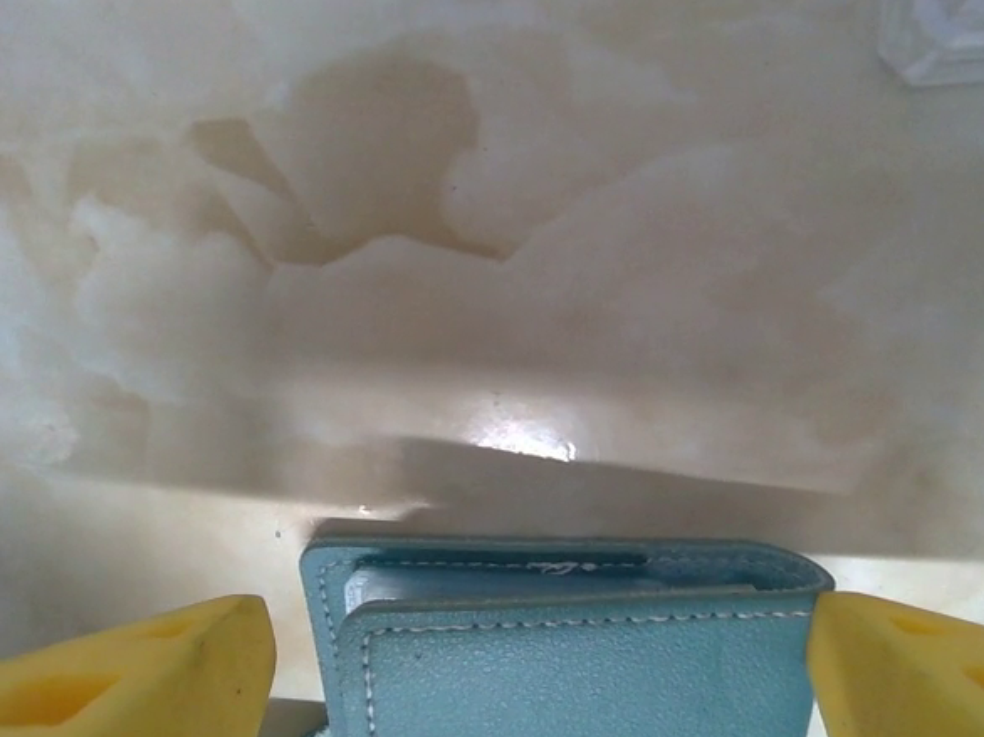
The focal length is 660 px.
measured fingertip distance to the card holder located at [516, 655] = 0.6 cm
